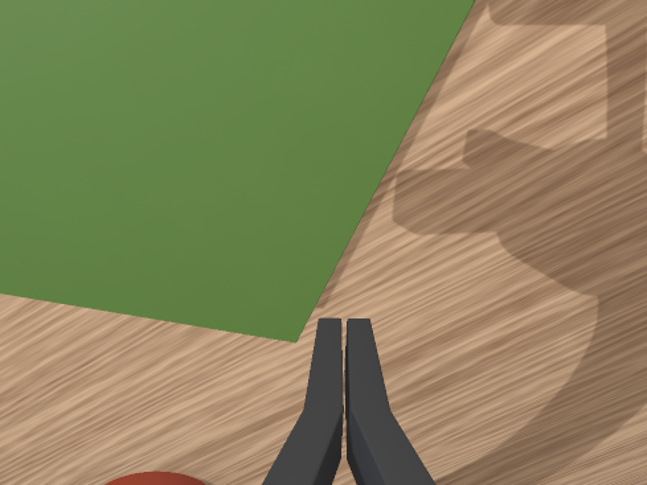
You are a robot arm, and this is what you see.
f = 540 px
(1) Estimate depth: the surface at [95, 168]. Use cm. No need to be exact. Digits only.
Solution: 20
(2) Need to know the nearer one: the surface at [517, 62] or the box at [196, 143].
Solution: box at [196, 143]
(3) Please report the distance between the lens and the surface at [66, 467]. Use cm. No need to be exact. Digits only.
Solution: 37
(4) Distance between the box at [196, 143] and the surface at [95, 168] please
Use cm. No need to be exact. Digits only.
Solution: 4
(5) Can you tell if the surface at [82, 112] is more than 46 cm away from the camera?
Solution: nope
(6) Which is at less depth: the surface at [439, 295] or the surface at [148, 164]?
Solution: surface at [148, 164]
(7) Would the surface at [58, 201] be more than 30 cm from the camera in this shot?
Solution: nope
